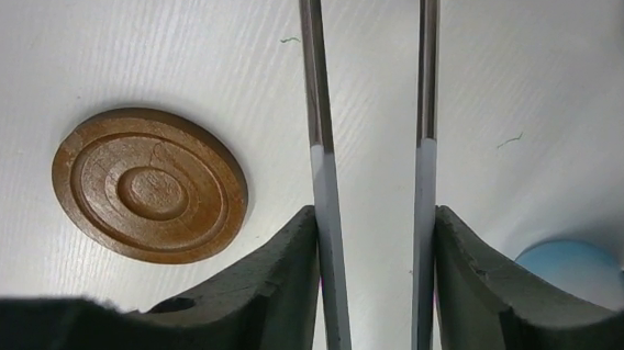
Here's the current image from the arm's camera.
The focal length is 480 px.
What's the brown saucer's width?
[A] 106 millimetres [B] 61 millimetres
[A] 106 millimetres
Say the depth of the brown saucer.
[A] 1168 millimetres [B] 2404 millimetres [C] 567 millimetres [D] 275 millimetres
[D] 275 millimetres
